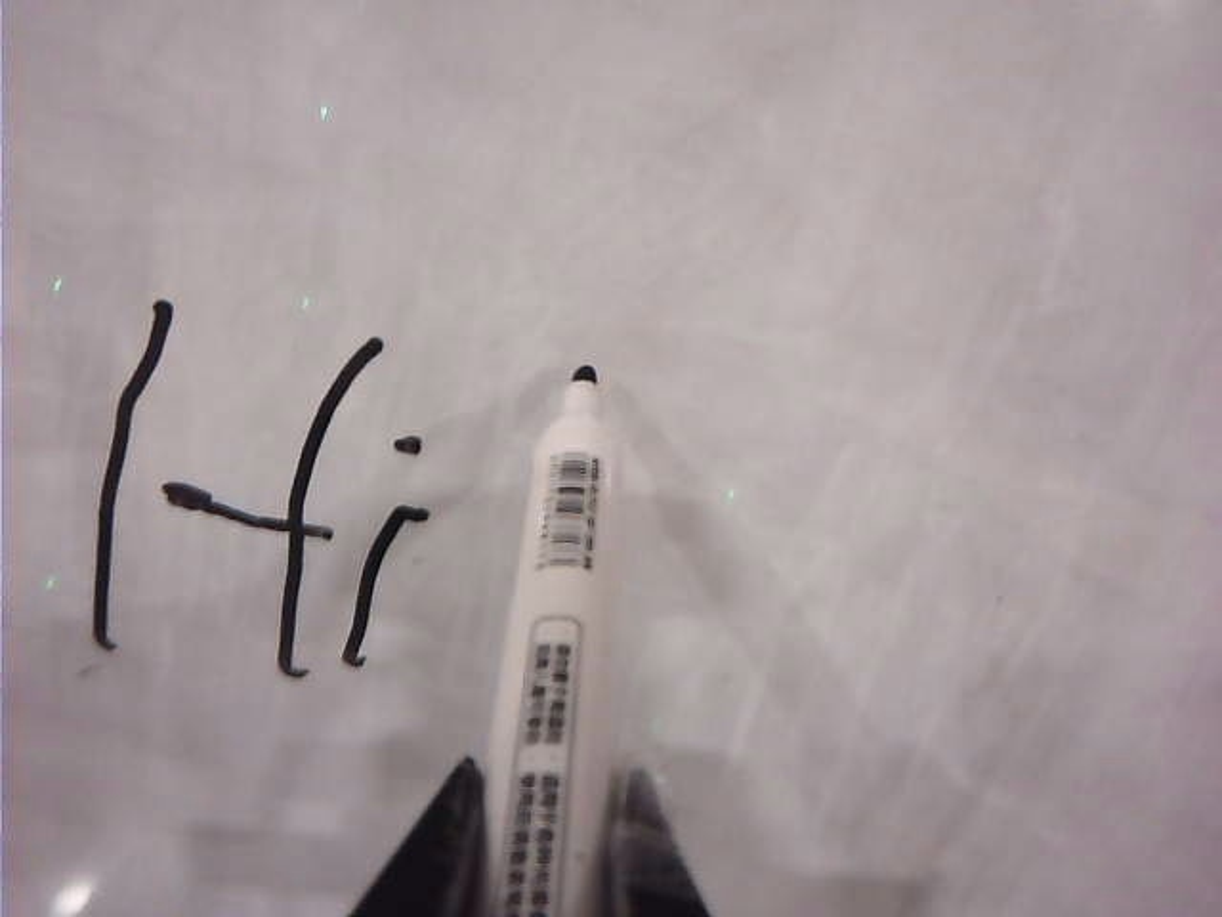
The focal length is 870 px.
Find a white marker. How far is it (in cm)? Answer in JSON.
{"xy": [548, 768], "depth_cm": 9.2}
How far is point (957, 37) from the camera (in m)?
0.148
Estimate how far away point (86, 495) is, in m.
0.189
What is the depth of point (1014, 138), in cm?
15.3
